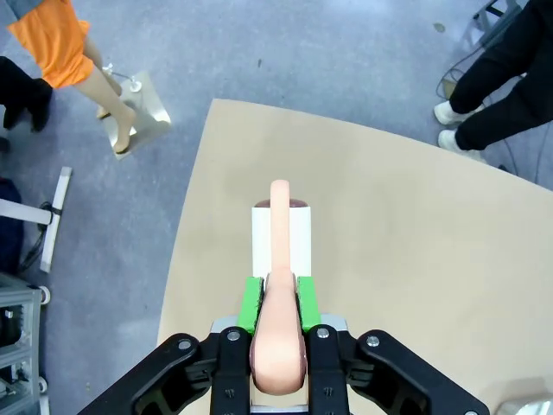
Range to the point at [30, 198]?
A: 84 cm
B: 257 cm
C: 122 cm
D: 177 cm
C
depth of the point at [252, 67]
A: 276 cm
B: 64 cm
C: 572 cm
D: 133 cm
D
What's the z-distance of the point at [496, 284] from the camera?
A: 37 cm
B: 77 cm
A
What depth would a depth sensor at the camera report for the point at [381, 299]?
A: 37 cm
B: 19 cm
A
Is the point at [540, 282] further back in the scene than the point at [140, 285]?
A: Yes
B: No
B
